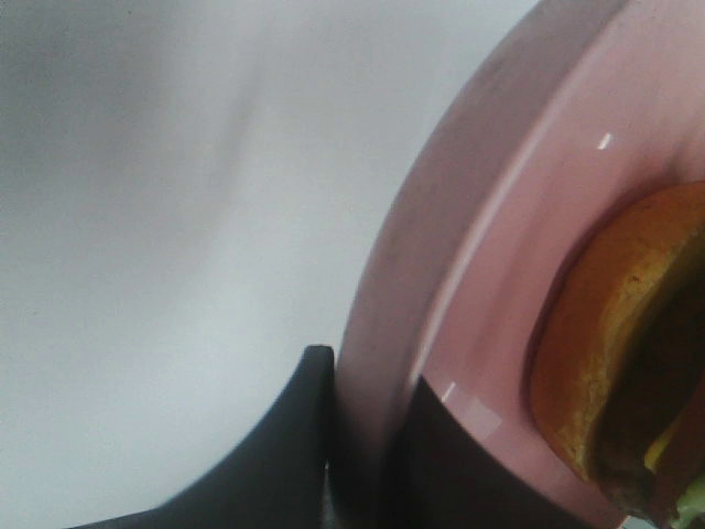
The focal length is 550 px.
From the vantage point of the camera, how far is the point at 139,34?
0.574 ft

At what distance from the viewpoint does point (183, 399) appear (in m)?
0.222

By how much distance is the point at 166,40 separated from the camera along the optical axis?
0.181 m

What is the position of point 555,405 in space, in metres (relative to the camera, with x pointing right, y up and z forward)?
(0.056, -0.044, 0.154)

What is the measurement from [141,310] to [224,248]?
38 mm

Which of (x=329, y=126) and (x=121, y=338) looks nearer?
(x=121, y=338)

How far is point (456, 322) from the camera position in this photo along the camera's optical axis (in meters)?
0.135

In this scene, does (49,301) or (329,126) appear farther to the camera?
(329,126)

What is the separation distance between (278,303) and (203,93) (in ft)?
0.311

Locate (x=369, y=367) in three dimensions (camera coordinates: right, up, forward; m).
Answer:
(0.003, -0.020, 0.089)

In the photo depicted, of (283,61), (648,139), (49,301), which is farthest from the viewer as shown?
(283,61)

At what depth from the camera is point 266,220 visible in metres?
0.226

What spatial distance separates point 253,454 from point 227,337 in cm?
15.7

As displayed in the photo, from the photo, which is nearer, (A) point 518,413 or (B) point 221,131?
(A) point 518,413

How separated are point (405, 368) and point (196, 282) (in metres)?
0.147

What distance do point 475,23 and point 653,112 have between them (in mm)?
163

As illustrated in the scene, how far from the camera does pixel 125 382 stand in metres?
0.203

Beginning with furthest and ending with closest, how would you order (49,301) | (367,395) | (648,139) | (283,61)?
(283,61)
(49,301)
(648,139)
(367,395)

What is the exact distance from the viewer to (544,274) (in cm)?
14.9

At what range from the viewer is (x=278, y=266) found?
237 millimetres

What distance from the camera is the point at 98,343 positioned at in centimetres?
19.2

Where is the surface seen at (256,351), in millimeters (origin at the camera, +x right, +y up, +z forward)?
(-42, -47, 241)

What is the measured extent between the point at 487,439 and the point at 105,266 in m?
0.134
